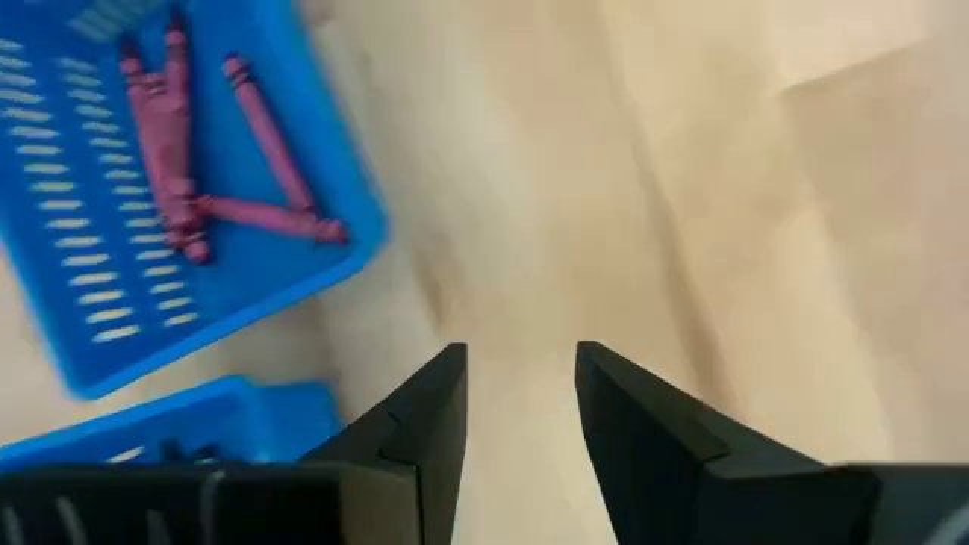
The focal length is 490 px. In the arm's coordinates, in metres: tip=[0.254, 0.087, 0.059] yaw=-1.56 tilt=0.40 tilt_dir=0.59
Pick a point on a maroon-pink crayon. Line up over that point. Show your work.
Maroon-pink crayon: pixel (294, 224)
Where the gripper would land: (554, 322)
Error right in the image ≈ -0.088 m
Error up in the image ≈ 0.034 m
Image right, in the arm's axes = (cos(yaw), sin(yaw)) = (cos(-1.56), sin(-1.56)) = (0.011, -1.000)
Image up, in the arm's axes = (-sin(yaw), cos(yaw)) = (1.000, 0.011)
Move = error right × image right + error up × image up = -0.088 × (0.011, -1.000) + 0.034 × (1.000, 0.011) = (0.033, 0.088) m
Target = tip + move = (0.254, 0.087) + (0.033, 0.088) = (0.287, 0.175) m
Distance to move = √(0.033² + 0.088²) = 0.094 m
Lined up to begin with (within 0.02 m)? 0.094 ≥ 0.02, so no
